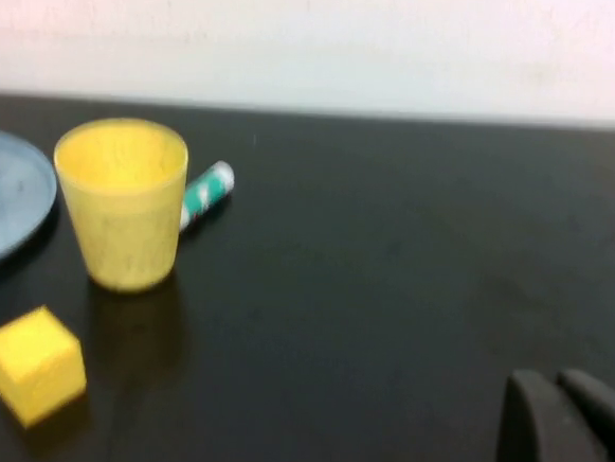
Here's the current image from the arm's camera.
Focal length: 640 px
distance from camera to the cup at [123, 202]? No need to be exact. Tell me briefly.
36 cm or so.

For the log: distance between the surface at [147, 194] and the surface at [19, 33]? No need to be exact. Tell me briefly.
About 31 cm.

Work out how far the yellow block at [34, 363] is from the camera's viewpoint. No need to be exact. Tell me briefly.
Roughly 31 cm from the viewpoint.

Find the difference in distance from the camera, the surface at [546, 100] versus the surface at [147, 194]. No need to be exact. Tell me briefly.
Approximately 31 cm.

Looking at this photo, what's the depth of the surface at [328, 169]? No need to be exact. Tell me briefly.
55 cm, roughly.

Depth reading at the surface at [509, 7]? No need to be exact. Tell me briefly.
Maybe 60 cm.

